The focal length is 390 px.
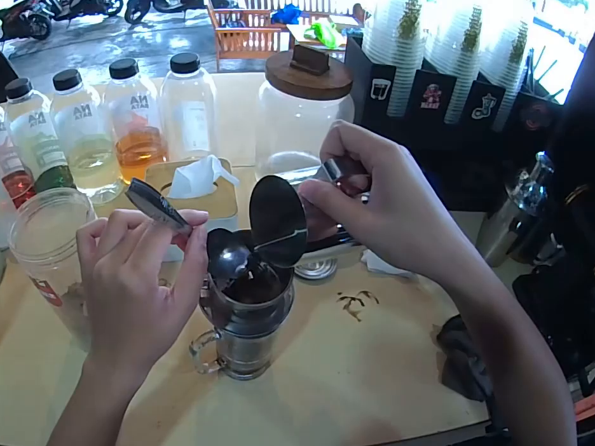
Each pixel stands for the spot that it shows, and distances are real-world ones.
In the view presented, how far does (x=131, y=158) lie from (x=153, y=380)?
376 mm

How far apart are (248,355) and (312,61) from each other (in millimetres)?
393

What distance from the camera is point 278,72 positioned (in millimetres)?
507

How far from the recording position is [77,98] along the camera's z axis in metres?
0.484

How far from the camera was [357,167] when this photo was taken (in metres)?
0.269

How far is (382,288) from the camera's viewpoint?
1.807ft

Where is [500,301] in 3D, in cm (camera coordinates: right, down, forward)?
(14.1, 4.6, 23.5)

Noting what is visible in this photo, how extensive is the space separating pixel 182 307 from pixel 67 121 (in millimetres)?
447

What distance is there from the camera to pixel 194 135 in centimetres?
63.0

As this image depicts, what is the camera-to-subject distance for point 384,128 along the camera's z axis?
584mm

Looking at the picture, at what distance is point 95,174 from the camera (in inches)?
22.54

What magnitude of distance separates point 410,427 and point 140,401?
0.331 m

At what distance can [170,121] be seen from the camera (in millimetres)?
555

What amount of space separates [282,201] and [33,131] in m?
0.487

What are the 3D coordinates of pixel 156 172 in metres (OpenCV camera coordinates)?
(-0.197, -0.075, 0.527)

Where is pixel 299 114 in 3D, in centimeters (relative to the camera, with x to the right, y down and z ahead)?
(0.9, -15.8, 56.2)

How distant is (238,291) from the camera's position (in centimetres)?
36.1
